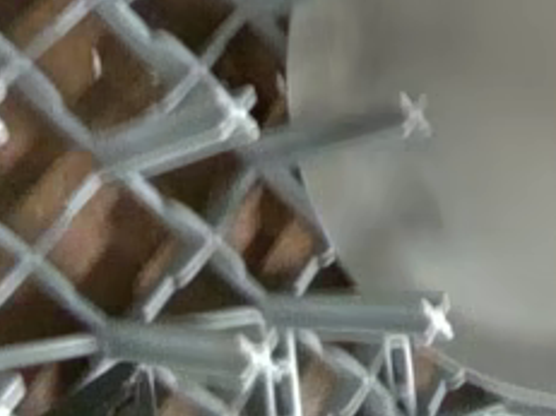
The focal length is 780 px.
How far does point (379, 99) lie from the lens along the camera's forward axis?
0.863 feet

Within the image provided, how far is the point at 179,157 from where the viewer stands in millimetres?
221

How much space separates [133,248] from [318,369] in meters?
0.079

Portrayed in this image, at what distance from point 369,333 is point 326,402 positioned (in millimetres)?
63

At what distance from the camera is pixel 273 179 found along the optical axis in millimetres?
278

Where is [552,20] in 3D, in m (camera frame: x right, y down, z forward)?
(0.089, -0.060, 0.239)

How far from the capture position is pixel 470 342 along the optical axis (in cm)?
23.6

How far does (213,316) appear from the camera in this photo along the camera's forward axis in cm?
26.0

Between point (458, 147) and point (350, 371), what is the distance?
3.48 inches

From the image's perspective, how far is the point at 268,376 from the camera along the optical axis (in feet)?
0.874

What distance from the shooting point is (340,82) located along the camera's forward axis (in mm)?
265

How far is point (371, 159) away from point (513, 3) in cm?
7.1

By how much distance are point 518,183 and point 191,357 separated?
116 mm

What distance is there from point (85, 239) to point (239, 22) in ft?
0.300

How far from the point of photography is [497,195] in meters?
0.251

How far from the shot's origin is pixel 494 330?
24.0 cm

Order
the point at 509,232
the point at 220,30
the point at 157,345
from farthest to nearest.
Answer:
1. the point at 220,30
2. the point at 509,232
3. the point at 157,345

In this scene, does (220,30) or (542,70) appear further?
(220,30)

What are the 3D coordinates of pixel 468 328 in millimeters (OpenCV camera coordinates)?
(59, 37, 241)

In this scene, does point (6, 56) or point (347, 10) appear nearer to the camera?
point (6, 56)

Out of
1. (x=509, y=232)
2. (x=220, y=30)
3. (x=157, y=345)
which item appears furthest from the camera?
(x=220, y=30)

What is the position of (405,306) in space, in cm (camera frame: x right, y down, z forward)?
(3.6, 2.7, 21.8)

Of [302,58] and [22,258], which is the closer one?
[22,258]
